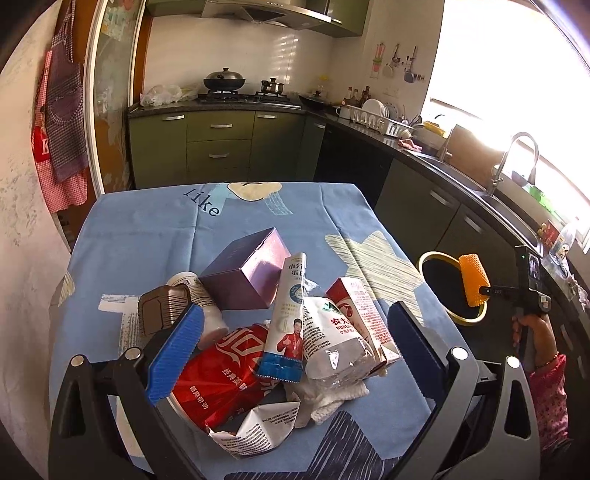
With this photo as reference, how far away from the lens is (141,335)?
0.594 ft

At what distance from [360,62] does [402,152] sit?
49.93 inches

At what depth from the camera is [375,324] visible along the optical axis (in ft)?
0.724

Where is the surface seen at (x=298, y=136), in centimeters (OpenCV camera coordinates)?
(4.2, -81.3, 160.7)

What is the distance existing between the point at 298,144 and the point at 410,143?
88.0 cm

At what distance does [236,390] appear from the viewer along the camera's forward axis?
0.141 m

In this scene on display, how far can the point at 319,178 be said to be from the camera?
1.518 m

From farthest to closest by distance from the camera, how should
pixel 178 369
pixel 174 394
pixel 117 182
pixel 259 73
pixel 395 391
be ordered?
1. pixel 259 73
2. pixel 117 182
3. pixel 395 391
4. pixel 174 394
5. pixel 178 369

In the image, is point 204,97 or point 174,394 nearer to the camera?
point 174,394

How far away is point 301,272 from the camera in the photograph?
215 millimetres

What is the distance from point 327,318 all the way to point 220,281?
0.112 meters

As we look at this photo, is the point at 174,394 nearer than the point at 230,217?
Yes

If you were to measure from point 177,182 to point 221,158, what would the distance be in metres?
0.358

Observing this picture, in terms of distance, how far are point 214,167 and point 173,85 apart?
0.776 meters

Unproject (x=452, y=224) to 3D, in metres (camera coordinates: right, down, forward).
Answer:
(0.629, -0.074, 0.731)

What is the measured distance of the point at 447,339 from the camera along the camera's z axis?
26.8 cm

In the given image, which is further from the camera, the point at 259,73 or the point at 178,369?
the point at 259,73

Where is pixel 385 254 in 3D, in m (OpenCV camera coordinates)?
(0.175, 0.021, 0.405)

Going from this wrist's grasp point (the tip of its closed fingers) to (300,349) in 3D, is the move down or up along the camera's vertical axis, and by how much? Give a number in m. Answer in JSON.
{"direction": "down", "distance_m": 0.054}

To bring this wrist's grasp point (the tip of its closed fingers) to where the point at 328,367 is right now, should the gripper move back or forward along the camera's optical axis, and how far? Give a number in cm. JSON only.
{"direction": "forward", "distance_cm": 2.9}

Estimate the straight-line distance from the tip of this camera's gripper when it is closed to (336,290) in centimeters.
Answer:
13.7

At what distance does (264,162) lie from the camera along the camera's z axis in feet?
5.371

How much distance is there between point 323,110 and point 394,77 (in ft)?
2.165

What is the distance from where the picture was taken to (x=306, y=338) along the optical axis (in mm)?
182

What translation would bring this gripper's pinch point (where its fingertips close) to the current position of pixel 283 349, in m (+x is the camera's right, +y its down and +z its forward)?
(-0.007, 0.048, 0.034)

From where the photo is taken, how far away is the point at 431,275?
54.9 cm

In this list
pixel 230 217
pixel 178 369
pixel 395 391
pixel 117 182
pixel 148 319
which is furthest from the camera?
pixel 117 182
